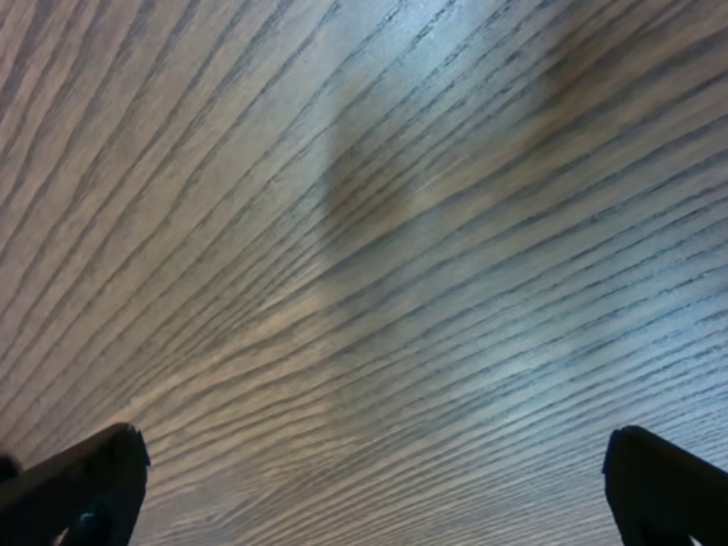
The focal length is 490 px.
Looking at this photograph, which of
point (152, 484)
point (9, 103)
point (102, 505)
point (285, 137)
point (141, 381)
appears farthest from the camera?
point (152, 484)

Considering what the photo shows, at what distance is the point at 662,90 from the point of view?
0.122 m

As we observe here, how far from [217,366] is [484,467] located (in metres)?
0.116

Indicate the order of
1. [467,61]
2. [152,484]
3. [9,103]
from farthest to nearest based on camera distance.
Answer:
1. [152,484]
2. [9,103]
3. [467,61]

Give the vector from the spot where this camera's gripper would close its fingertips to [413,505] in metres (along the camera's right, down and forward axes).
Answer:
(0.020, 0.068, 0.120)

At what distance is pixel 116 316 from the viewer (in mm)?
208

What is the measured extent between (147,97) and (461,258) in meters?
0.113

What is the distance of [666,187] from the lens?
0.132 m

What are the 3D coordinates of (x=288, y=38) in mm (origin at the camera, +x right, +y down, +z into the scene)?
(-21, -67, 140)

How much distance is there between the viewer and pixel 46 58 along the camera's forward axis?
162 millimetres

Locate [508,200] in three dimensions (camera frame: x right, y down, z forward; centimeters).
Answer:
(4.3, -2.1, 14.4)

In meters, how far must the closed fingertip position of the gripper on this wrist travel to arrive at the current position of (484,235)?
0.080

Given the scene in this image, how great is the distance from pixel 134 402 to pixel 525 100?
0.211 m

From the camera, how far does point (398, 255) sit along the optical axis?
0.530 ft

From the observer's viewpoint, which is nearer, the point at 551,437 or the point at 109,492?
the point at 109,492

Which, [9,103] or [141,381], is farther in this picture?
[141,381]

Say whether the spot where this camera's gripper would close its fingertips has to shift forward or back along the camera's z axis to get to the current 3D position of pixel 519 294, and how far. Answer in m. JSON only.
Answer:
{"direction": "forward", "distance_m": 0.062}

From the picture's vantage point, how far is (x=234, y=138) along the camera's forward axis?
0.158 m

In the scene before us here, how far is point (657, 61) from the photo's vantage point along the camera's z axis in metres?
0.119

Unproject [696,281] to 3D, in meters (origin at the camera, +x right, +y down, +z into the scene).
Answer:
(0.097, 0.002, 0.140)

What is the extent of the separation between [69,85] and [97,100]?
0.011 meters

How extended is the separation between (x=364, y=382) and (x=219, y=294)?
2.56 inches

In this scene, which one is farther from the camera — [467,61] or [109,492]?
[467,61]

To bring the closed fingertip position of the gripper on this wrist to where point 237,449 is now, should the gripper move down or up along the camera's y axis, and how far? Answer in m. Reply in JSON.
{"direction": "down", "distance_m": 0.047}

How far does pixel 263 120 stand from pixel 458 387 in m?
0.114

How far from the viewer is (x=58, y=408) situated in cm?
24.9

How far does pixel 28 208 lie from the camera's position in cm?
19.4
